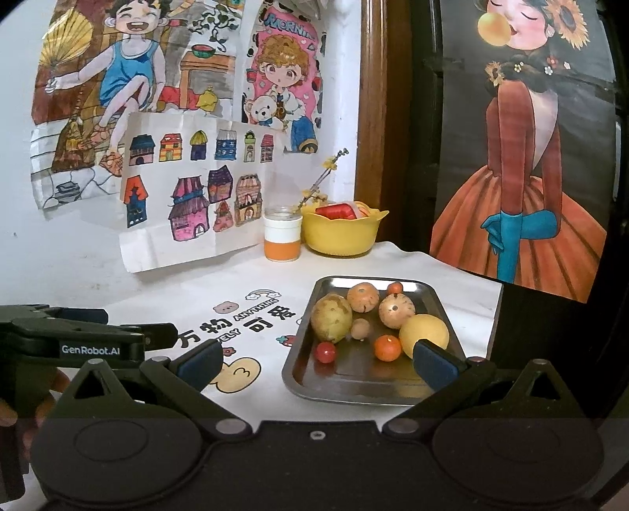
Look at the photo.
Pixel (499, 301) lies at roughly 20 inches from the camera.
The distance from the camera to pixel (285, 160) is 26 inches.
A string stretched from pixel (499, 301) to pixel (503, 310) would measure 17 inches.
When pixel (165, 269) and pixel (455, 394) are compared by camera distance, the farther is pixel (165, 269).
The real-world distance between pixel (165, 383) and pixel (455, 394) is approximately 3 inches.
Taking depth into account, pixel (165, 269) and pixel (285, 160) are 15 inches apart.
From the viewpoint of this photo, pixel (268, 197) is 25 inches away.
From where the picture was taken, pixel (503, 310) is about 33 inches away.
